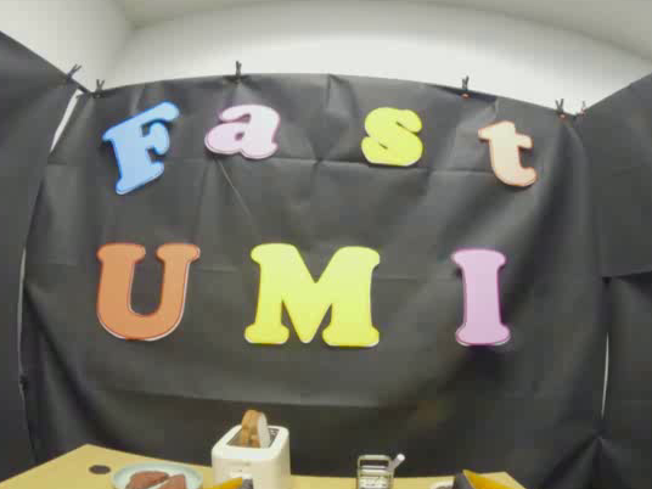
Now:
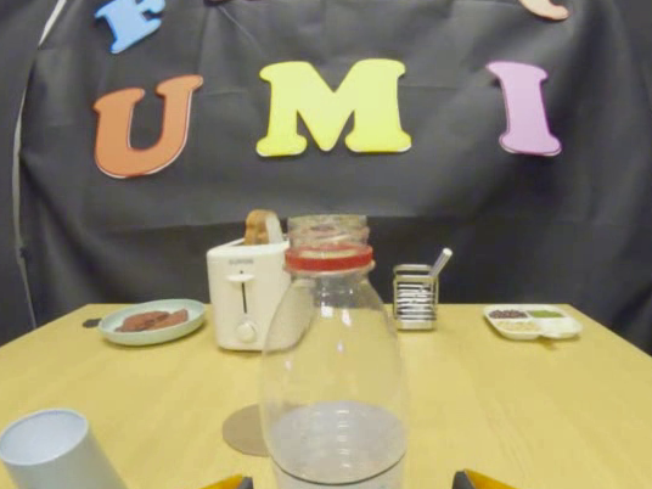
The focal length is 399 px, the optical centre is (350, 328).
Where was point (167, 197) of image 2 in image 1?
[162, 365]
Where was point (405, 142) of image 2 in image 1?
[374, 338]
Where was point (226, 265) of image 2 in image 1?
[227, 465]
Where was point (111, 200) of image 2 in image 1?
[110, 355]
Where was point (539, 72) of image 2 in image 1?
[498, 257]
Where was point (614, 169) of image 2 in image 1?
[556, 346]
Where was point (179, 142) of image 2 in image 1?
[176, 314]
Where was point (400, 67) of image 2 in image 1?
[375, 257]
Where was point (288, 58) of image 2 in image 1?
[277, 238]
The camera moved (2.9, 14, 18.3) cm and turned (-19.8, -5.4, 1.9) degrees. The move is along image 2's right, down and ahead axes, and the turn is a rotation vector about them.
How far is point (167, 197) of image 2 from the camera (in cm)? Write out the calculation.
Match in image 1: (162, 365)
Lens distortion: too large to triangulate
Estimated depth ≈ 85.4 cm
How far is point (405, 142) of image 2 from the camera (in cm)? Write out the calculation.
Match in image 1: (374, 338)
Lens distortion: too large to triangulate
Estimated depth ≈ 78.3 cm
